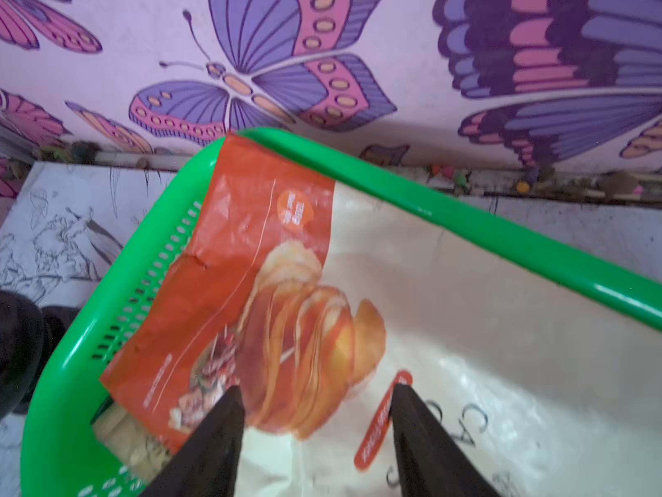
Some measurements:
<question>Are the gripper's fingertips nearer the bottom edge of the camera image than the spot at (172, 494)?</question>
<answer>No</answer>
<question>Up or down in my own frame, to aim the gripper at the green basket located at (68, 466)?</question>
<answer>Down</answer>
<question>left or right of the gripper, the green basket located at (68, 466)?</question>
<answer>left</answer>
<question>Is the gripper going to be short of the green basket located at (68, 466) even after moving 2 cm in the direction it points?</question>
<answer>Yes</answer>
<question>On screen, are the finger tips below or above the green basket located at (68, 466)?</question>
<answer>Above</answer>
